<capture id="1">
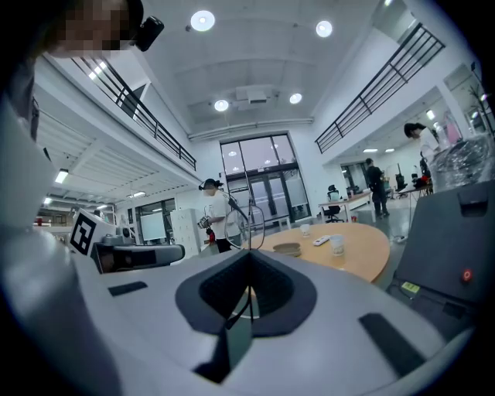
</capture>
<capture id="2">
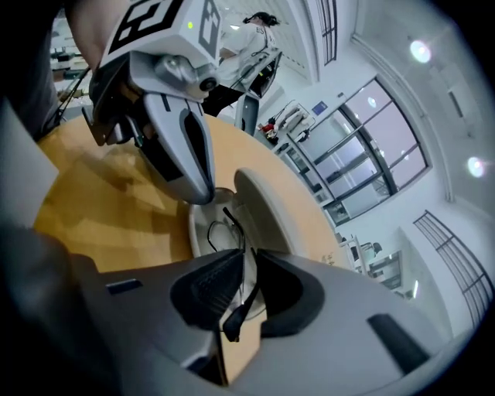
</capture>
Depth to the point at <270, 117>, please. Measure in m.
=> That's 3.74 m.
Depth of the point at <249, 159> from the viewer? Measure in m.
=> Estimated at 0.33 m.
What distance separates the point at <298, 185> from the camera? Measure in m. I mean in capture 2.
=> 0.51 m.
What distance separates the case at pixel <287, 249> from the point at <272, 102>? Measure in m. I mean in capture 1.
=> Just about 5.75 m.
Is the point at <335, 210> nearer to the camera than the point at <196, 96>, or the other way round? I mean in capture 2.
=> Closer: the point at <196, 96>
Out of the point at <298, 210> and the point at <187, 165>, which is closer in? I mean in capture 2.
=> That's the point at <187, 165>.
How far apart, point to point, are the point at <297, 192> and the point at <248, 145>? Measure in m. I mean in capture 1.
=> approx 3.22 m
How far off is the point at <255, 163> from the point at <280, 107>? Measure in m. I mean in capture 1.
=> Around 2.95 m.
